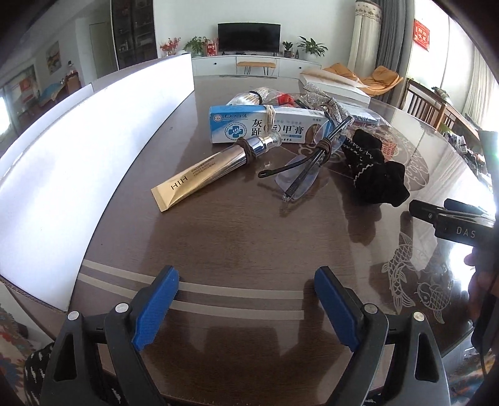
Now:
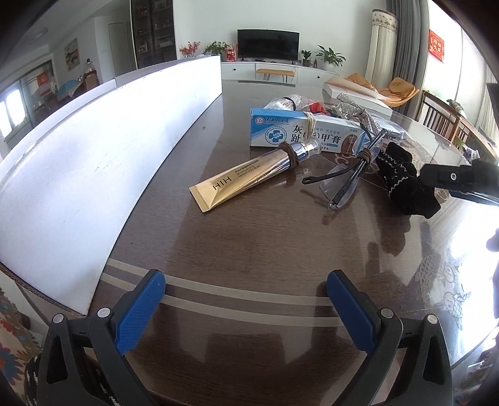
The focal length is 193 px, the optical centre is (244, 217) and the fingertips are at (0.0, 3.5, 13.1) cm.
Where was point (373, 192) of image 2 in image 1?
[339, 181]
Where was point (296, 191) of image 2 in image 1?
[253, 185]
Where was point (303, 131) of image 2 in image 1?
[263, 125]
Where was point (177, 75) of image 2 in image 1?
[148, 77]
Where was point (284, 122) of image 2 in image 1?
[242, 117]
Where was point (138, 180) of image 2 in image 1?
[107, 185]
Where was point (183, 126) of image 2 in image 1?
[151, 128]
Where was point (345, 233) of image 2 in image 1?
[313, 225]
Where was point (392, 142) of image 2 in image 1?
[360, 129]
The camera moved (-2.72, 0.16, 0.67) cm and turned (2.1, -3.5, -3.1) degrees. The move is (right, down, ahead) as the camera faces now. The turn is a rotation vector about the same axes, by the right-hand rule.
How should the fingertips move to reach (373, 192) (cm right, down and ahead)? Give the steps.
Match in image 1: (339, 181)
Lens distortion: too large to triangulate
Depth by eye: about 17.1 cm
Right of the camera: about 13.7 cm
Down from the camera: about -2.6 cm
From the fingertips = (right, down, depth) - fingertips = (13.7, -2.6, 17.1) - (0.0, 3.5, 13.1) = (13.7, -6.1, 4.0) cm
Between the fingers? no
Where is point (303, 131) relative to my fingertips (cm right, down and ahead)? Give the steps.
Match in image 1: (263, 125)
Lens distortion: too large to triangulate
Depth by eye: about 19.3 cm
Right of the camera: about 6.6 cm
Down from the camera: about -9.5 cm
From the fingertips = (right, down, depth) - fingertips = (6.6, -9.5, 19.3) - (0.0, 3.5, 13.1) = (6.6, -13.0, 6.2) cm
Between the fingers? no
